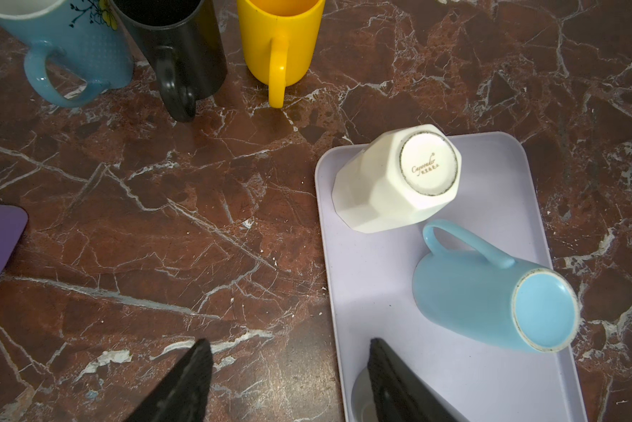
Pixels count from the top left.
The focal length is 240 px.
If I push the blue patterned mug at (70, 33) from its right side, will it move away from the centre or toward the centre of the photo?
Away from the centre.
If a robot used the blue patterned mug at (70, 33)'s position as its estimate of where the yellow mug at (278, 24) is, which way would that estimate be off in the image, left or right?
Left.
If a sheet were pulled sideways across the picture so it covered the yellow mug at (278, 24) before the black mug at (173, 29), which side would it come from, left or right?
Right.
